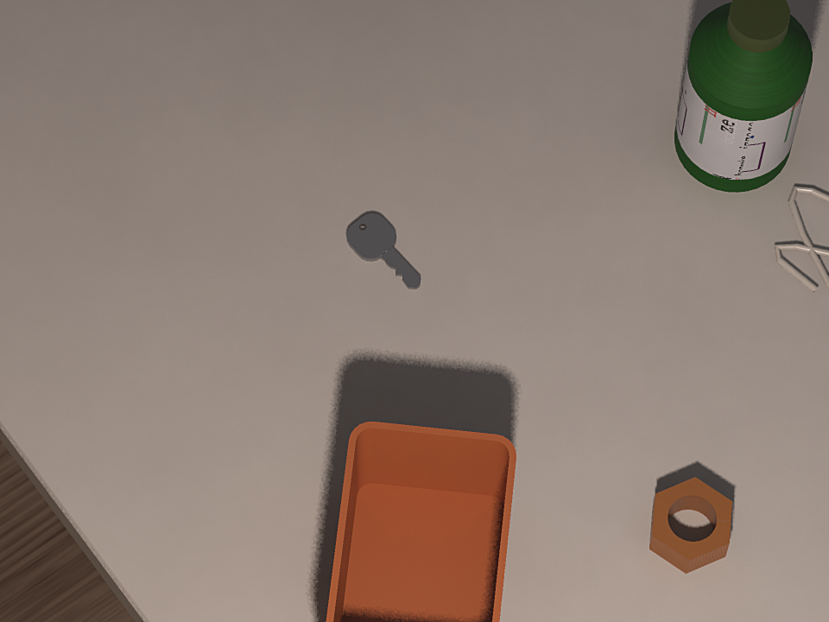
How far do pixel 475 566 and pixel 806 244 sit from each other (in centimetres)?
24.9

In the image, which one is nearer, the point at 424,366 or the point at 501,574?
the point at 501,574

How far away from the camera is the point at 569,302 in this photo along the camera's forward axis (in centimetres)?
169.8

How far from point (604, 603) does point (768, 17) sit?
301 mm

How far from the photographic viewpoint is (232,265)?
1.71m

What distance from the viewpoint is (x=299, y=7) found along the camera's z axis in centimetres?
176.8

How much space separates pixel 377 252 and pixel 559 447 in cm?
14.2

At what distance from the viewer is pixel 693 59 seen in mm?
1646

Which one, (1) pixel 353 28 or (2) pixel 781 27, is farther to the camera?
(1) pixel 353 28

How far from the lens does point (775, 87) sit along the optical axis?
5.359ft

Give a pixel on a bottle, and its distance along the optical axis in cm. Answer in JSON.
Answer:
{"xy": [742, 94], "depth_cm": 163.4}

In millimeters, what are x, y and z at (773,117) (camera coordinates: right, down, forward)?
(181, -98, 1651)

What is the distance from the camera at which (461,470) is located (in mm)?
1624

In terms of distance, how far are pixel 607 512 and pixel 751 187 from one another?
0.650 feet

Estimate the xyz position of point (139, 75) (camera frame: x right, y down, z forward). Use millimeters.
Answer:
(-147, -126, 1750)

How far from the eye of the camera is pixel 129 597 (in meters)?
1.63

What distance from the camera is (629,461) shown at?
166.2 centimetres
